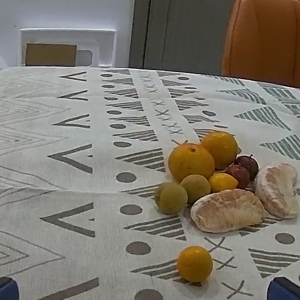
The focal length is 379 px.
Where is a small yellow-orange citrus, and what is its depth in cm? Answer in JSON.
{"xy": [223, 182], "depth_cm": 33.4}
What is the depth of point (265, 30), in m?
0.816
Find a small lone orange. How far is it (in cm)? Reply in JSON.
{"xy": [194, 264], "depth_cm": 25.0}
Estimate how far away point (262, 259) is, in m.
0.282
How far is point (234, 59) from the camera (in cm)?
77.8
